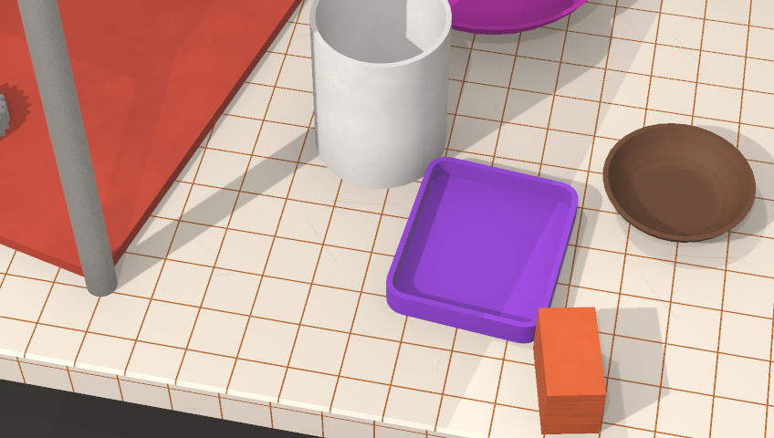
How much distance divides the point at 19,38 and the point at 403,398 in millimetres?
341

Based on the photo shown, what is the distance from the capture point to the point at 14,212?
904 mm

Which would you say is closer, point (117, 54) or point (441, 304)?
point (441, 304)

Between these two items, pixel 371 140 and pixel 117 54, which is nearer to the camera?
pixel 371 140

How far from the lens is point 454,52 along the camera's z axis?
99.3 cm

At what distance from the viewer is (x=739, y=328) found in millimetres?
868

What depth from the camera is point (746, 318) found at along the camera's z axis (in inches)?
34.31

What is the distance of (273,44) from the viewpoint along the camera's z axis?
997 millimetres

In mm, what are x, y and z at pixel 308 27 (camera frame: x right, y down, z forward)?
(-49, -118, 1006)

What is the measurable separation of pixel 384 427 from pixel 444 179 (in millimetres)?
161

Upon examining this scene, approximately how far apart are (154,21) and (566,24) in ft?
0.832

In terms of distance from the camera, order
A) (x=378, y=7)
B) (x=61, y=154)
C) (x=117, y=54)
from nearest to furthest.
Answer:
(x=61, y=154) < (x=378, y=7) < (x=117, y=54)

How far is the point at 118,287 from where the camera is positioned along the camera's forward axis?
883 millimetres

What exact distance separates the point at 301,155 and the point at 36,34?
248 millimetres

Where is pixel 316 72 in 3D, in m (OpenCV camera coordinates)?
(-0.038, -0.080, 0.884)

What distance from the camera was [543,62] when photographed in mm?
988

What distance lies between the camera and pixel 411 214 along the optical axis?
0.895 m
